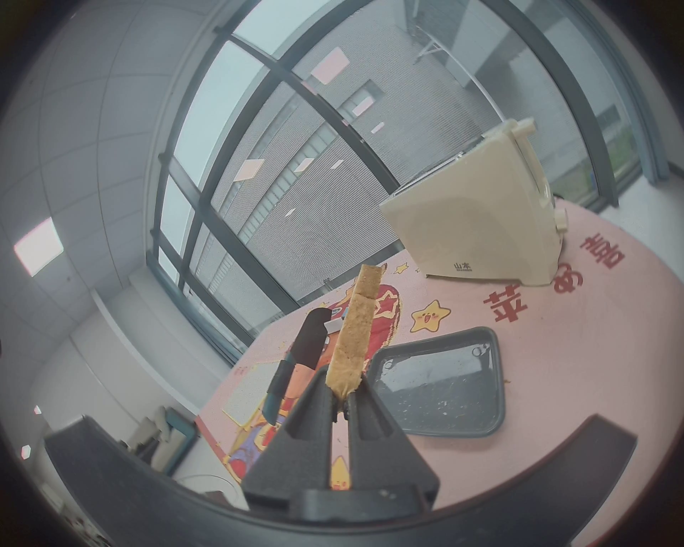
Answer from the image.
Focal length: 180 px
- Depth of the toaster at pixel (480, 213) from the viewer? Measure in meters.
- ~0.162 m.
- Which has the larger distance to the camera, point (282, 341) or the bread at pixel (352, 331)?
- Point (282, 341).
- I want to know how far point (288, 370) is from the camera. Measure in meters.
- ~0.282 m.
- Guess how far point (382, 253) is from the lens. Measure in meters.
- ~1.317 m.
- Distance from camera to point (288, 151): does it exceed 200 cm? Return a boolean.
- False
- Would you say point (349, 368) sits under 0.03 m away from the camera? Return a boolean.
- False
